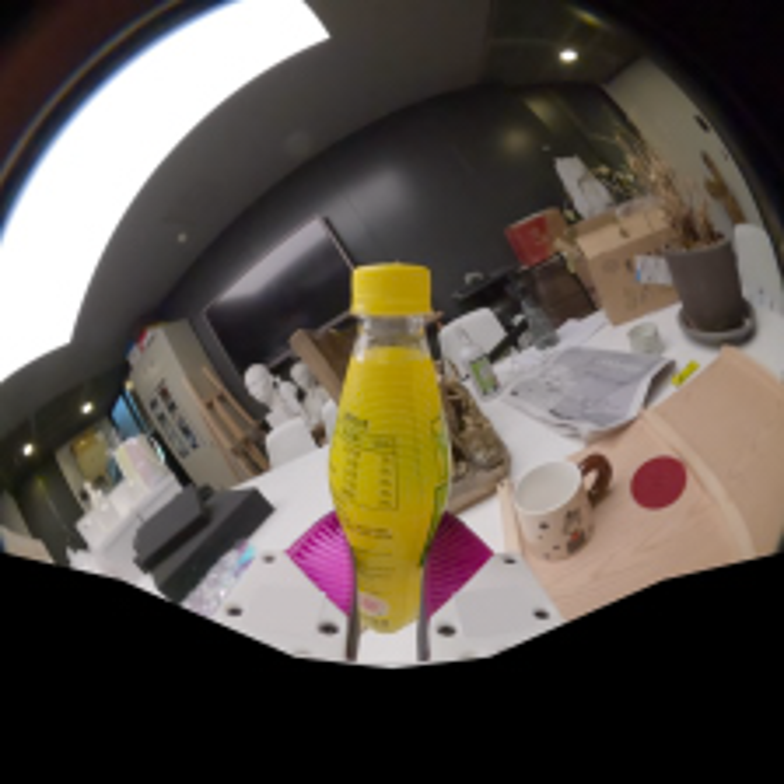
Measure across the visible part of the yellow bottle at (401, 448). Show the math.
Actual size ≈ 4.2 cm
Endpoints: (330, 448), (449, 448)
Apparent size = 449 - 330 = 119 px
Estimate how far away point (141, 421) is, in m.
3.463
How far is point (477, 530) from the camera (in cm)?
41.6
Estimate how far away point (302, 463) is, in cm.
121.9
